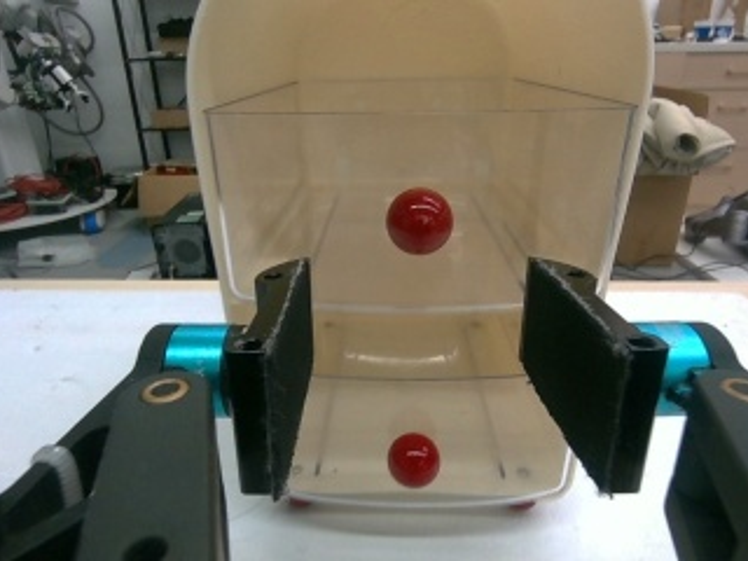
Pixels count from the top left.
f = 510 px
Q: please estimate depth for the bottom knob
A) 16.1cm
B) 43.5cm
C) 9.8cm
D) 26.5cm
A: A
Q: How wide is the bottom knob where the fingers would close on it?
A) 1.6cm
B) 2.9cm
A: A
